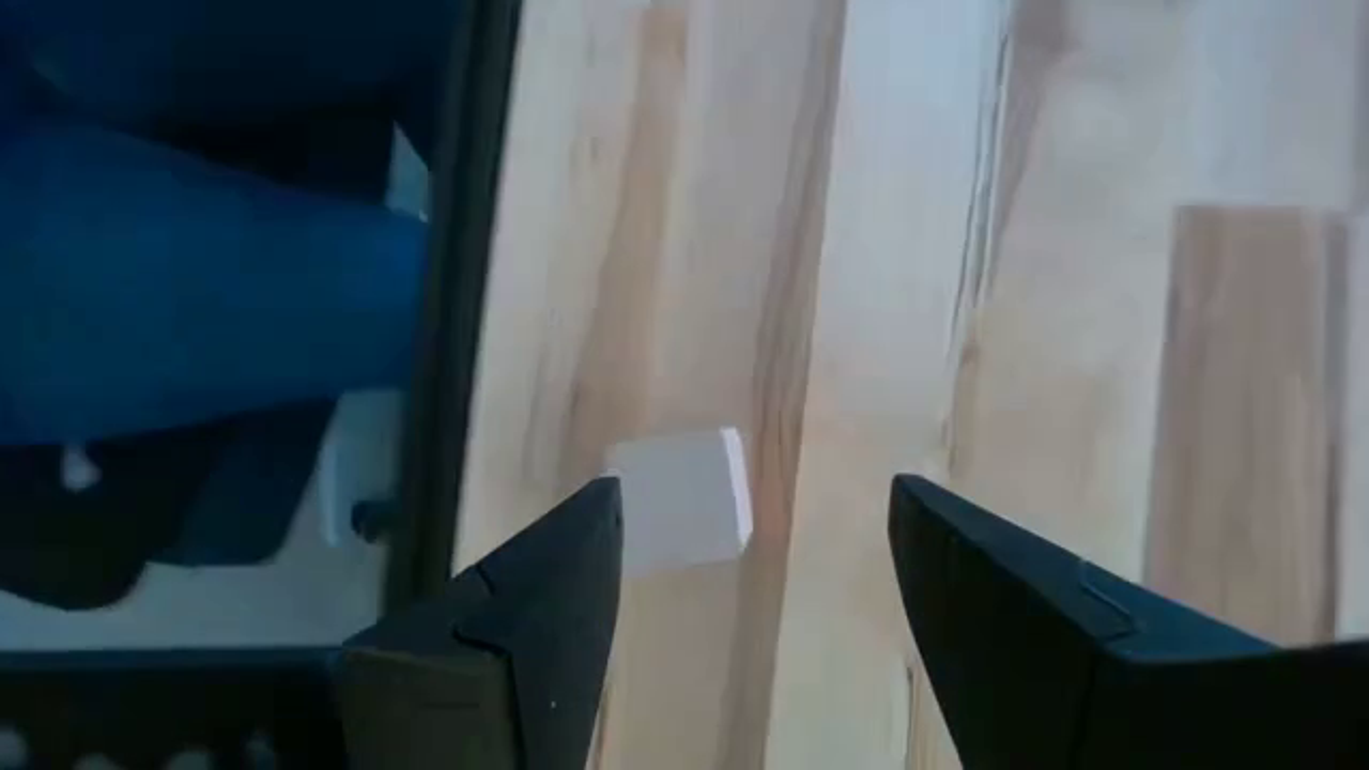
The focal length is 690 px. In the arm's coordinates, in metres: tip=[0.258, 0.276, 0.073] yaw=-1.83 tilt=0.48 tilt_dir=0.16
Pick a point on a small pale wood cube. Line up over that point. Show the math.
Small pale wood cube: pixel (679, 497)
Spot straight below the gripper: (794, 479)
Offset right in the picture ≈ -0.026 m
Offset up in the picture ≈ -0.004 m
Picture right, in the arm's axes = (cos(yaw), sin(yaw)) = (cos(-1.83), sin(-1.83)) = (-0.256, -0.967)
Picture up, in the arm's axes = (-sin(yaw), cos(yaw)) = (0.967, -0.256)
Move = offset right × picture right + offset up × picture up = -0.026 × (-0.256, -0.967) + (-0.004) × (0.967, -0.256) = (0.003, 0.026) m
Target = tip + move = (0.258, 0.276) + (0.003, 0.026) = (0.261, 0.302) m
Length of the move = √(0.003² + 0.026²) = 0.026 m
Lined up before moving (within 0.02 m)? 0.026 ≥ 0.02, so no
